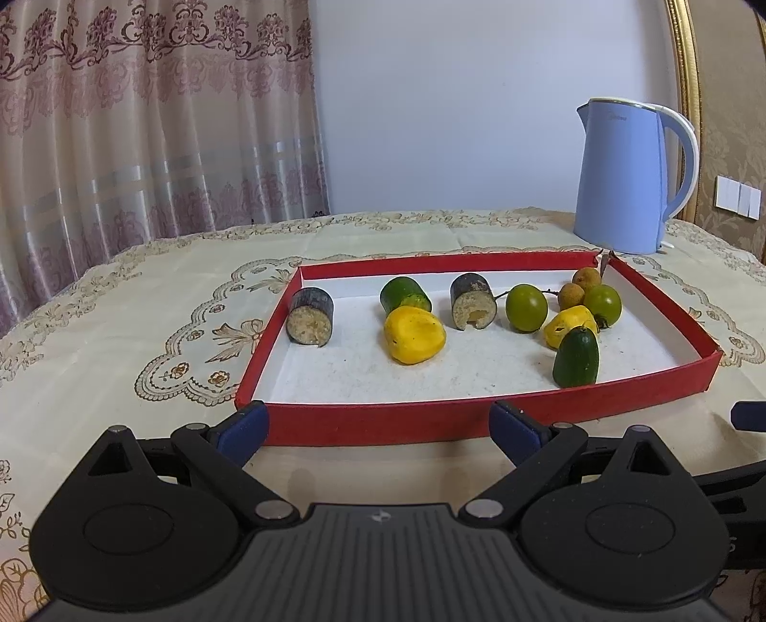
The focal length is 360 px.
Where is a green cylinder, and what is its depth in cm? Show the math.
Position in the image: (405, 294)
Endpoints: (379, 297), (424, 293)
Size in pixels = √((424 − 379)² + (297 − 293)²) = 45 px
Real size ≈ 3.6 cm
Depth = focal length × real size ÷ size in pixels = 360 × 3.6 ÷ 45 = 28.8 cm
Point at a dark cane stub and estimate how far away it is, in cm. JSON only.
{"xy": [310, 322], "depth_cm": 25.8}
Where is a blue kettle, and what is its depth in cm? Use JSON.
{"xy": [623, 177], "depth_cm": 39.6}
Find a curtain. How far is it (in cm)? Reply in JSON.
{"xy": [144, 120], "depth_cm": 68.4}
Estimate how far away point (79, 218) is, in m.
0.617
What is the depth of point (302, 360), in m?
0.253
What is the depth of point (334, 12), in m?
0.964
